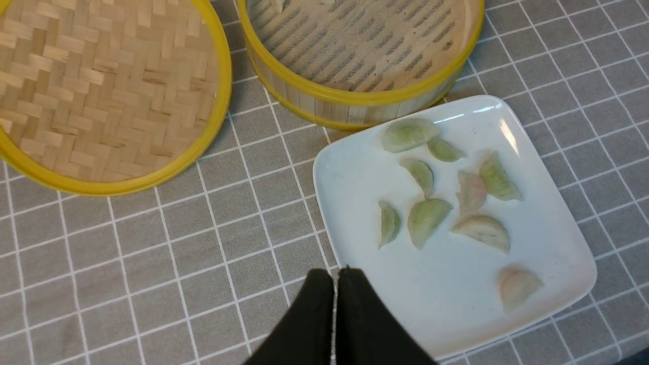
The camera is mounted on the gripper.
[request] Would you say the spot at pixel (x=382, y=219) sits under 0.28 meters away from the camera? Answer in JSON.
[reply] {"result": false}
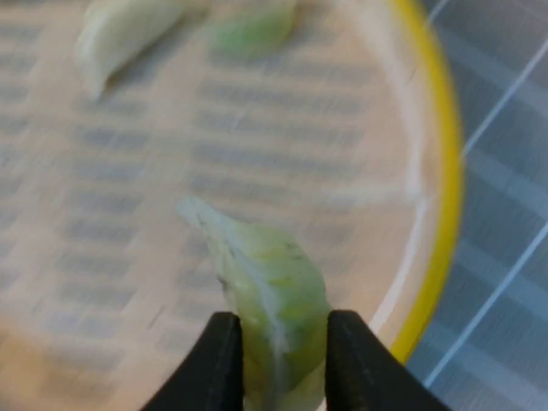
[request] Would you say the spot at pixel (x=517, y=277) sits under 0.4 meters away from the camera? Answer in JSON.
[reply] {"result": true}
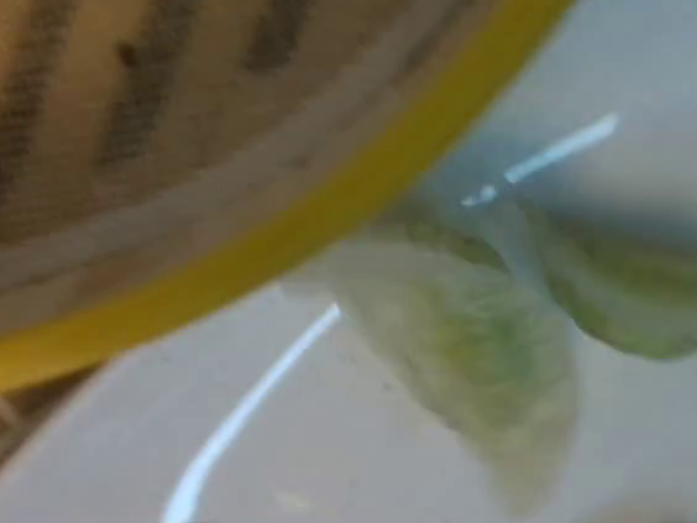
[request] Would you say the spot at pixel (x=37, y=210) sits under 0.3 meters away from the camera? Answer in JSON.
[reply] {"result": true}
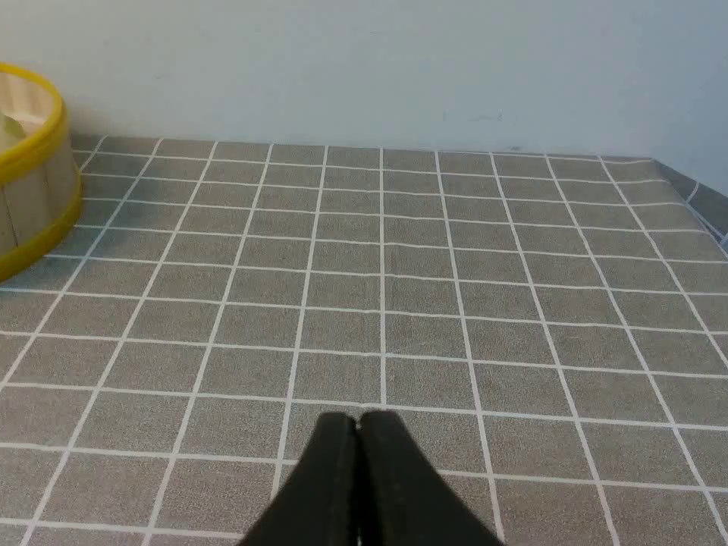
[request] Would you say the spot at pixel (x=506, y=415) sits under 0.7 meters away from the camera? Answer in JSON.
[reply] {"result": true}
